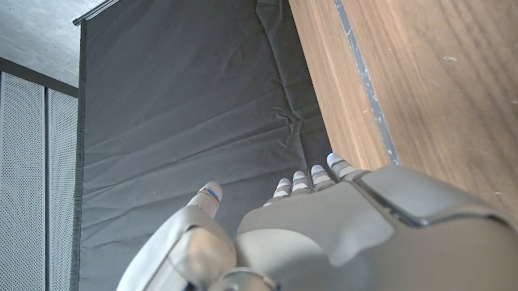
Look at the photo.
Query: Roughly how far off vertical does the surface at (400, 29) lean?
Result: 90 degrees
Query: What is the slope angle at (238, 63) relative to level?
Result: 89 degrees
